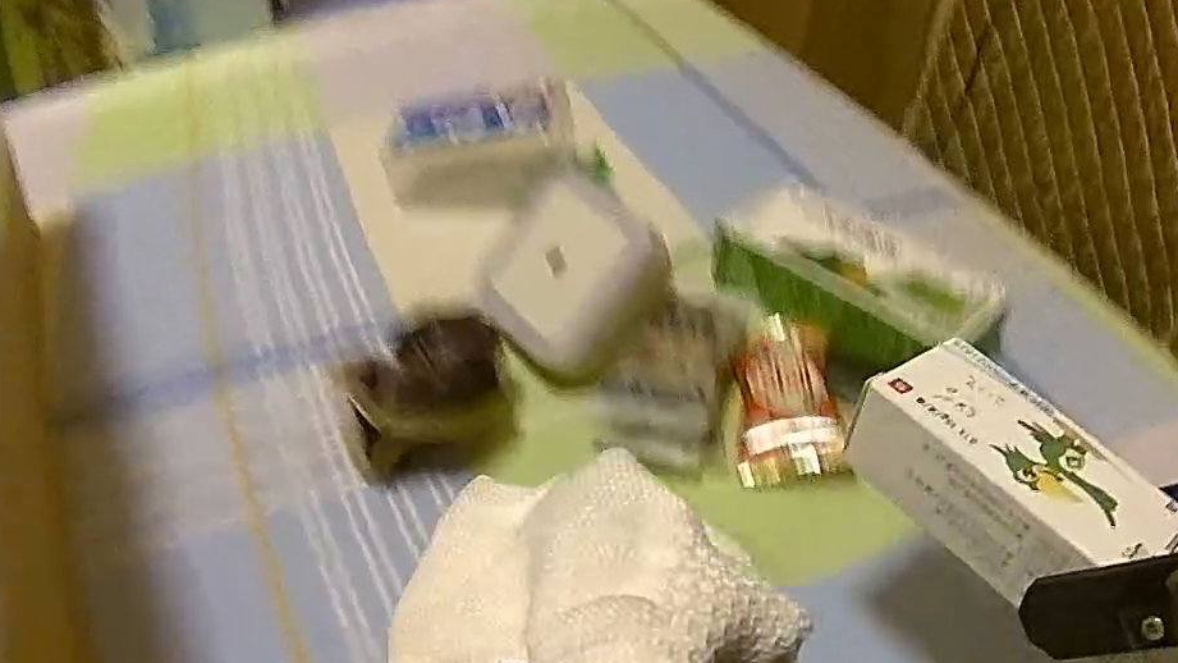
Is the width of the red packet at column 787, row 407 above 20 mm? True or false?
True.
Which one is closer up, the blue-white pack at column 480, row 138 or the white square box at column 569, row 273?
white square box
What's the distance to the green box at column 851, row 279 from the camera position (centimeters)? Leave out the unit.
36.8
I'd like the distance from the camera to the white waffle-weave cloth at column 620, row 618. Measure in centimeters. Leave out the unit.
14.7
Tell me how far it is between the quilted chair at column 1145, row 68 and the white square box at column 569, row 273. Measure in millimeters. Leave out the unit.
685
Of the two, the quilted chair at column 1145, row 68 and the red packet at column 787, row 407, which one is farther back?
quilted chair
